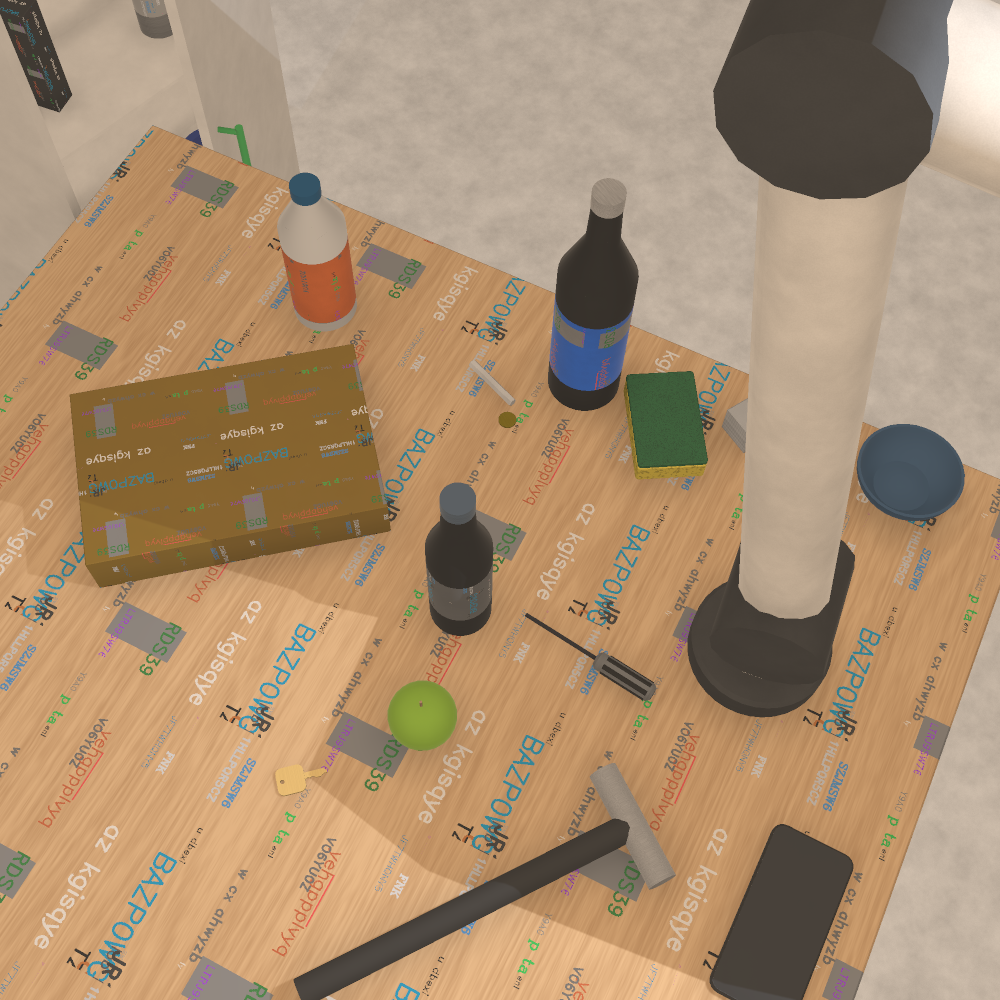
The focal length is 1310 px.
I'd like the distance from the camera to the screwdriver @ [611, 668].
The z-distance from the camera to the screwdriver @ [611, 668] is 122cm.
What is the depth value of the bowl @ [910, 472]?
The depth of the bowl @ [910, 472] is 134cm.
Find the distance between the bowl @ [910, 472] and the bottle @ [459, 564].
Going straight from the bowl @ [910, 472] to the bottle @ [459, 564] covers 51cm.
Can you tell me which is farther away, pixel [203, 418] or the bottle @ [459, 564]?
Measured from the camera, the farther of pixel [203, 418] and the bottle @ [459, 564] is pixel [203, 418].
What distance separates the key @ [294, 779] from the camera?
In this image, the depth of the key @ [294, 779] is roughly 119cm.
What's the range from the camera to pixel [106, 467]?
From the viewpoint of this photo, pixel [106, 467] is 127cm away.
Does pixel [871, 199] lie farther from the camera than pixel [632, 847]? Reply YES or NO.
NO
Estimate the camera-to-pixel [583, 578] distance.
Seen from the camera, pixel [583, 578] lies at a depth of 128cm.
